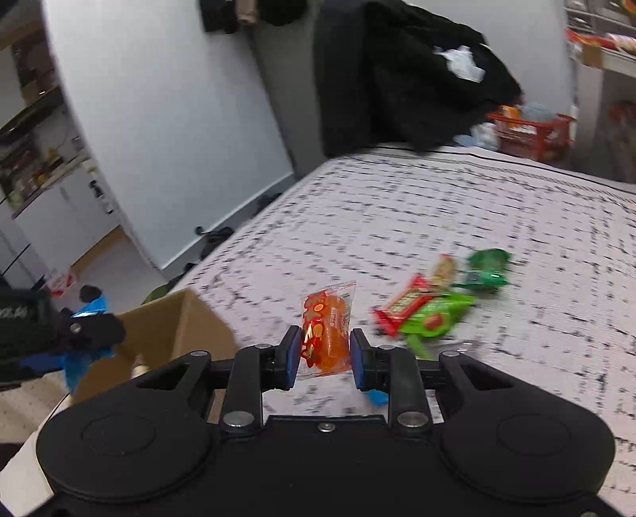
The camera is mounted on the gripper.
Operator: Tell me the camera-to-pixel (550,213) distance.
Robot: 29.6 cm.
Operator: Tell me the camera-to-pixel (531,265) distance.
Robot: 25.5 cm.
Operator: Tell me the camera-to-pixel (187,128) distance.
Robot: 113.3 cm.
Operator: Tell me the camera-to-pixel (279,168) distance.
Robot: 157.1 cm.
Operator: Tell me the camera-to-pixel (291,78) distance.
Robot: 119.5 cm.
